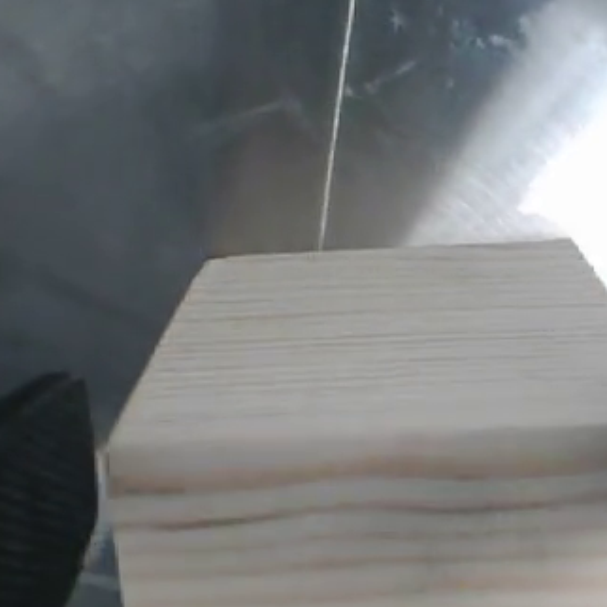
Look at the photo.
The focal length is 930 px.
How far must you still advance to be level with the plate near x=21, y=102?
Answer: 8.0 centimetres from the fingertips.
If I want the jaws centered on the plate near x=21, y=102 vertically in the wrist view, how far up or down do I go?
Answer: Moving 3.4 centimetres up aligns it.
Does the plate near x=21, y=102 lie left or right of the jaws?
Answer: The answer is left.
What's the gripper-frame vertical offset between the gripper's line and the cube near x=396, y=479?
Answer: Move 0.8 centimetres up.
